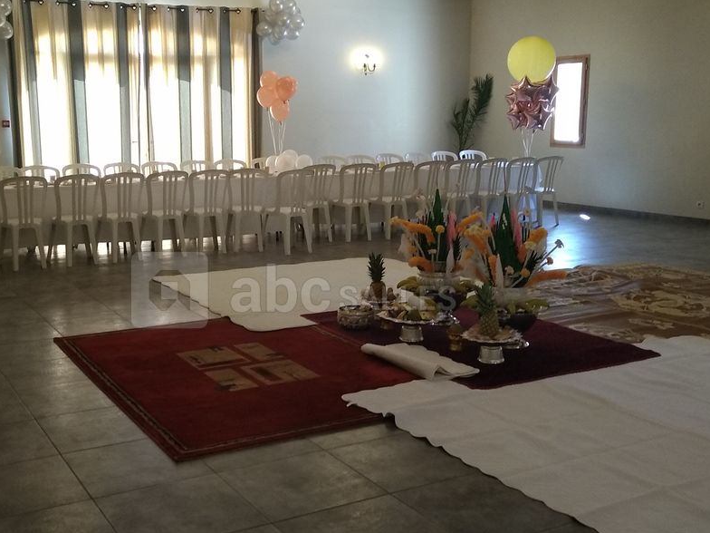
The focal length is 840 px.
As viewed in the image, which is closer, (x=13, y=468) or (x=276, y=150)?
(x=13, y=468)

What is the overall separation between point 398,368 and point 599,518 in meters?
1.76

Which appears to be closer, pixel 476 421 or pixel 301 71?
pixel 476 421

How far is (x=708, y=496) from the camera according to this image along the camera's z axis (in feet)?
10.0

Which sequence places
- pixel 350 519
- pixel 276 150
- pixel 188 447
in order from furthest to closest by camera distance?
pixel 276 150
pixel 188 447
pixel 350 519

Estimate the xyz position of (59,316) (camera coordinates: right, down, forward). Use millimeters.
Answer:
(-2058, 349, 5732)

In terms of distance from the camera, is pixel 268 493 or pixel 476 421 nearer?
pixel 268 493

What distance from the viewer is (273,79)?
35.3ft

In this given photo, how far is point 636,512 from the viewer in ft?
9.69

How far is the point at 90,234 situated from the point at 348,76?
6.19 meters

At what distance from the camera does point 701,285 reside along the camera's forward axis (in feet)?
22.4

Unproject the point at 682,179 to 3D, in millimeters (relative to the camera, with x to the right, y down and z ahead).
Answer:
(4093, -1079, 10959)

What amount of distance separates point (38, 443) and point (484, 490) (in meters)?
1.87

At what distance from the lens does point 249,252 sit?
849 centimetres

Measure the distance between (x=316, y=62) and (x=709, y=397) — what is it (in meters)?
9.50

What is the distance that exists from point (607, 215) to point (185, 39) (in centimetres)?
620

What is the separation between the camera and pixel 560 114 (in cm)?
1259

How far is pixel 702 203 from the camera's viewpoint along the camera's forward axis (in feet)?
35.3

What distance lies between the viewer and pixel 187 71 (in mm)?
11395

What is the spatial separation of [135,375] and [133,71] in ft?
24.8

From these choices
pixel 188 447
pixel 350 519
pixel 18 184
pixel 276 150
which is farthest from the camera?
pixel 276 150

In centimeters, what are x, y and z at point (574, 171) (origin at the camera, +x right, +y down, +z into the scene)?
(312, -135, 1238)

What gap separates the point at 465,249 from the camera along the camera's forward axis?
15.7 feet
